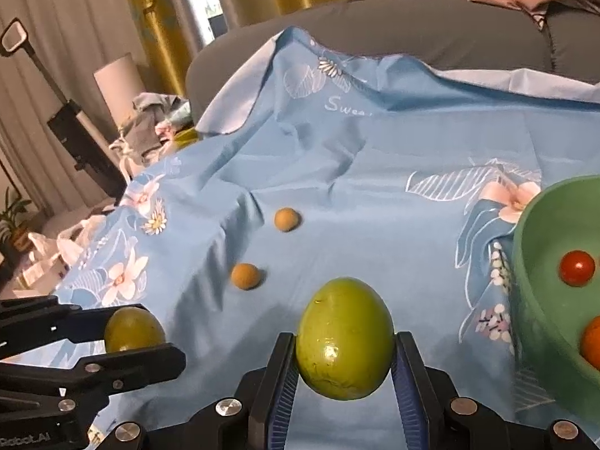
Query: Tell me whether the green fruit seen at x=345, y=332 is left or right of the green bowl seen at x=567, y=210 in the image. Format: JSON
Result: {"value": "left"}
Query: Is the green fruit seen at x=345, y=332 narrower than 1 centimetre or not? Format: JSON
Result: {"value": false}
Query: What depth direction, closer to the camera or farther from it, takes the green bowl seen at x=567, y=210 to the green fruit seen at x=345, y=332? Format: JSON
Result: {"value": "closer"}
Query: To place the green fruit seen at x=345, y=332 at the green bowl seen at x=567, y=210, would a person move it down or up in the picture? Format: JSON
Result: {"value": "up"}
